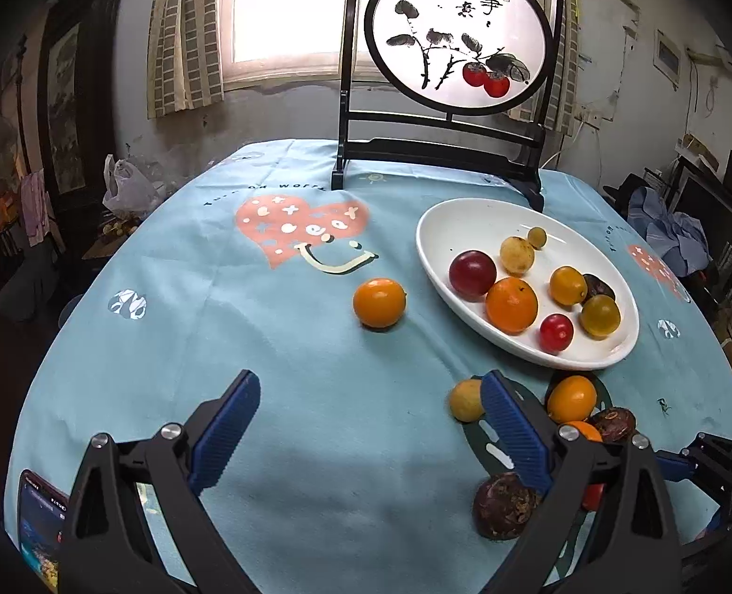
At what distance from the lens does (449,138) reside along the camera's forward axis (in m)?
0.949

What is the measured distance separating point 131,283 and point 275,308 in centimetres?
16.4

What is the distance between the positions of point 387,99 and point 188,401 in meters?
1.078

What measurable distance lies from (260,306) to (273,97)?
3.312ft

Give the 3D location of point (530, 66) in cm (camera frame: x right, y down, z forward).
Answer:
(25.8, -36.1, 28.8)

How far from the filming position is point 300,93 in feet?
2.774

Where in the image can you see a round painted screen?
(459, 45)

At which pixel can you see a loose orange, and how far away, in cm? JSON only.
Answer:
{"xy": [379, 302], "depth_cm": 20.4}

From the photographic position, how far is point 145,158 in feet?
3.066

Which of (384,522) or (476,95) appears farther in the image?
(476,95)

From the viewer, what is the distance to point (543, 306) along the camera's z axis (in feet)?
0.783

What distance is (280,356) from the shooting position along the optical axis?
0.629ft

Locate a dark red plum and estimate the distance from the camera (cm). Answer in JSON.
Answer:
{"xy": [471, 275], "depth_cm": 21.8}

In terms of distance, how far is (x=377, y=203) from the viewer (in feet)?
1.154

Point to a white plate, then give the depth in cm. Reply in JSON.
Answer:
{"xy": [430, 238], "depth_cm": 27.8}

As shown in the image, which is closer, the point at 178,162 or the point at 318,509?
the point at 318,509

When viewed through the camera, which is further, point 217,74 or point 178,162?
point 178,162

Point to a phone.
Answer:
[40,529]

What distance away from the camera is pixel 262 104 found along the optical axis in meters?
0.863

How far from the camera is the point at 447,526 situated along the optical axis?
0.117 metres

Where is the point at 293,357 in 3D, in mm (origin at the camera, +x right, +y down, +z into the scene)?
(-50, 42, 193)

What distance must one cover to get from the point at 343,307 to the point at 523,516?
0.195m
